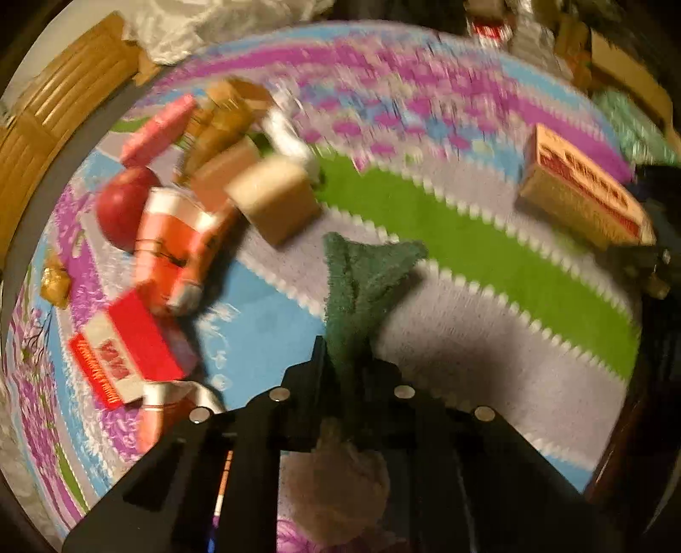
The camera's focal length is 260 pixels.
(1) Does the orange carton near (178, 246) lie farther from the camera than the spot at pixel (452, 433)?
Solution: Yes.
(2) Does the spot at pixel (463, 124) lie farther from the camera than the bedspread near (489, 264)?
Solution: Yes.
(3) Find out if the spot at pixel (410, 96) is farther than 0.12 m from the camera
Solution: Yes.
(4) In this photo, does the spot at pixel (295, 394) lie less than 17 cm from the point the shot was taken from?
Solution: Yes.
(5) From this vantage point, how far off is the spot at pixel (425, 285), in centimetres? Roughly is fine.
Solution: About 14 cm from the camera.
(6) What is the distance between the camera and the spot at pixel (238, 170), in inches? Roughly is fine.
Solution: It's roughly 6 in from the lens.
